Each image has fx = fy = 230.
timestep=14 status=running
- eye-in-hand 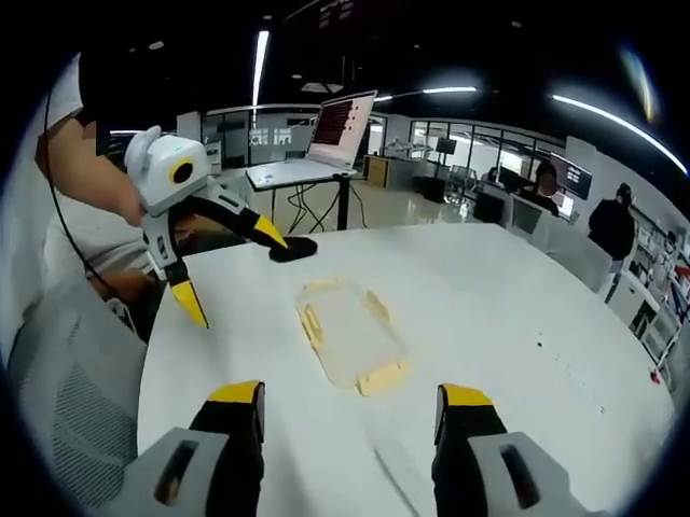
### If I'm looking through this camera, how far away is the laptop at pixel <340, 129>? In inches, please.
Around 22.4 in.

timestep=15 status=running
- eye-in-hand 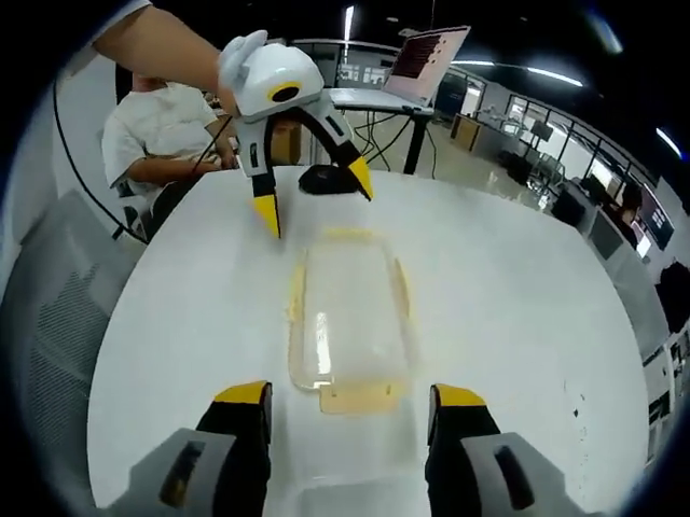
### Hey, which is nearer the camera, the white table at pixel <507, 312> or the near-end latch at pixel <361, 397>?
The near-end latch is closest.

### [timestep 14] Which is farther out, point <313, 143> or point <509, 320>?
Point <313, 143>.

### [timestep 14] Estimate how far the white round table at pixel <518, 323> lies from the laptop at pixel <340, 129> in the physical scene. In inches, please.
Looks like 26.1 in.

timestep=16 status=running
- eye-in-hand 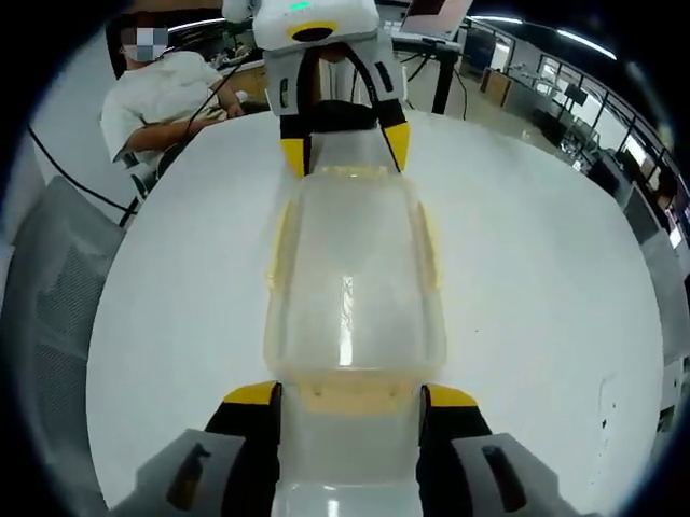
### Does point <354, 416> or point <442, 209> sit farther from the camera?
Probably point <442, 209>.

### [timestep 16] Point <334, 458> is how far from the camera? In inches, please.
Approximately 4.1 in.

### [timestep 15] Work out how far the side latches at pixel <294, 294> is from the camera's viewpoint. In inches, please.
8.2 in or so.

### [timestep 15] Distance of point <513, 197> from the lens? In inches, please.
Depth: 99.6 in.

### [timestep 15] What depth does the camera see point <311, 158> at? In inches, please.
65.9 in from the camera.

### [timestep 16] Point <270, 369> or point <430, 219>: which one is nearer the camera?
Closer: point <270, 369>

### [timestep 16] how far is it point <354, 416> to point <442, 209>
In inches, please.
Close to 7.2 in.

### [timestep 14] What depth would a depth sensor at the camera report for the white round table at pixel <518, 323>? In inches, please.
Around 12.7 in.

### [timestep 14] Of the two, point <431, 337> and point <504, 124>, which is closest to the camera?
Point <431, 337>.

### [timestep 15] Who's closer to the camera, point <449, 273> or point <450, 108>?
It's point <449, 273>.

